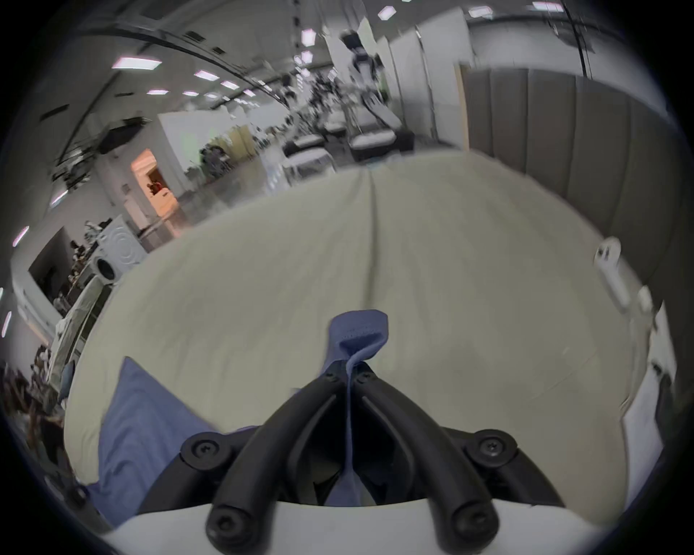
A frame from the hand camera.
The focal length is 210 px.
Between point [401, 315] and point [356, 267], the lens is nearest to point [401, 315].
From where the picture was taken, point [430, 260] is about 29 centimeters away.
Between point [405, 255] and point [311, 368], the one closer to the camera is point [311, 368].
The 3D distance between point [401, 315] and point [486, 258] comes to 16 centimeters.
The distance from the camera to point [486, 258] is 27 centimeters.
